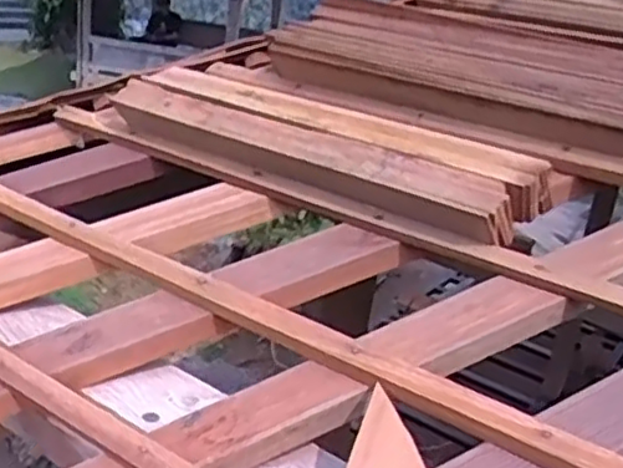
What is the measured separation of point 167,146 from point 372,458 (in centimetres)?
61.7

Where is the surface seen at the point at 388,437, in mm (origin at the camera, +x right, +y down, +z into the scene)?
(72, 191, 731)

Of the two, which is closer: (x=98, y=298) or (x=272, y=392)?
(x=272, y=392)

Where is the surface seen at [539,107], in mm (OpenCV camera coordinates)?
(293, -163, 1014)

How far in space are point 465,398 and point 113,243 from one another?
491 mm

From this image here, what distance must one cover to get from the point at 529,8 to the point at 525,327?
55.8 centimetres

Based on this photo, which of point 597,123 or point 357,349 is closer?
point 357,349

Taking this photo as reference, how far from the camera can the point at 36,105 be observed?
4.315ft

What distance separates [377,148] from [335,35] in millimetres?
327

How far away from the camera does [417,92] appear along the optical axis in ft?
3.603

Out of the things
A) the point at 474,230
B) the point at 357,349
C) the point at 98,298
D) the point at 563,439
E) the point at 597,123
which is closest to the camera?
the point at 563,439

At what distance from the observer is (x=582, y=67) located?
105.0 centimetres

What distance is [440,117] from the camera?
1060 millimetres

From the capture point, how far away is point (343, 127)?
100.6cm

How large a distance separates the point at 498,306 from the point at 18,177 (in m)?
0.892

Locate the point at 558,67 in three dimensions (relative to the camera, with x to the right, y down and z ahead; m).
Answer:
(0.334, -0.224, 1.063)

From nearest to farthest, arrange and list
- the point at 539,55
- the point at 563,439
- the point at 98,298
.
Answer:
the point at 563,439
the point at 539,55
the point at 98,298

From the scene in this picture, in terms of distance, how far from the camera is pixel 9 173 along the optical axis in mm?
1356

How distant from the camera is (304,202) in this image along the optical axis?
103.3 centimetres

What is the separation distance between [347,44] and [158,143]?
0.328m

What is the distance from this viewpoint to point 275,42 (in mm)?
1212

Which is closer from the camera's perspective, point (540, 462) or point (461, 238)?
point (540, 462)

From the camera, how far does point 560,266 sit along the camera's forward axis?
878 mm
